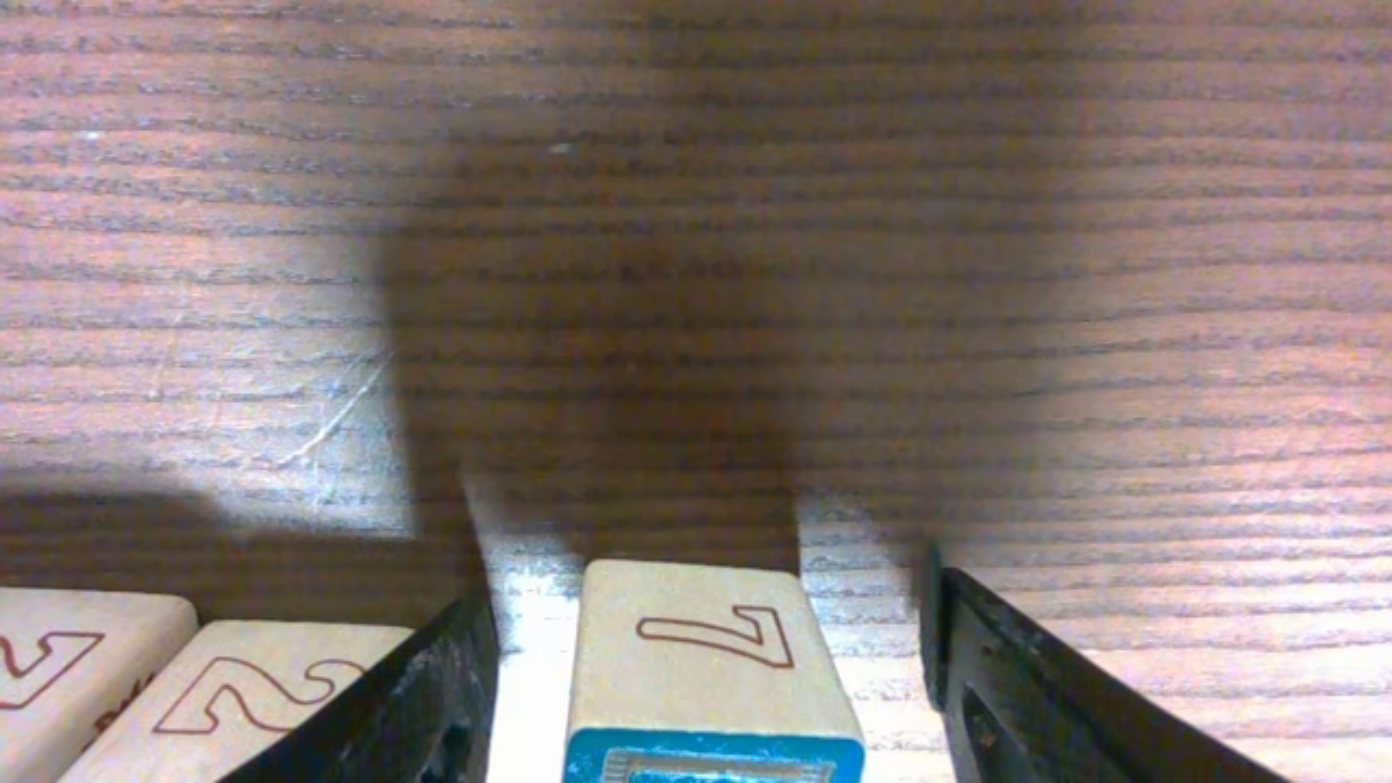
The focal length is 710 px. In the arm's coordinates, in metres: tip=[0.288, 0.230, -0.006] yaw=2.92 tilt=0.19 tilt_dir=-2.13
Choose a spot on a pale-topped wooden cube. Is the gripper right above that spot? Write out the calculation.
Pale-topped wooden cube: pixel (707, 697)
Where the gripper would land: (687, 647)
Offset right in the picture ≈ 0.000 m
Offset up in the picture ≈ 0.007 m (measured in the arm's xy plane; from this camera angle, the point appears below the landing spot)
Picture right, in the arm's axes = (cos(yaw), sin(yaw)) = (cos(2.92), sin(2.92)) = (-0.976, 0.220)
Picture up, in the arm's axes = (-sin(yaw), cos(yaw)) = (-0.220, -0.976)
Move = offset right · picture right + offset up · picture up = 0.000 · (-0.976, 0.220) + 0.007 · (-0.220, -0.976) = (-0.002, -0.007) m
Target = tip + move = (0.288, 0.230) + (-0.002, -0.007) = (0.286, 0.223) m
Distance to move = √((-0.002)² + (-0.007)²) = 0.007 m
Lined up (within 0.02 m)? 0.007 < 0.02, so yes
